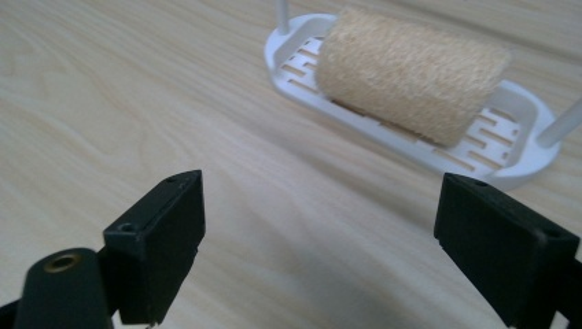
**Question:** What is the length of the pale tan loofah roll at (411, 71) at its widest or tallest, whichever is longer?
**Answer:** 77 mm

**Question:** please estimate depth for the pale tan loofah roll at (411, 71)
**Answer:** 134 mm

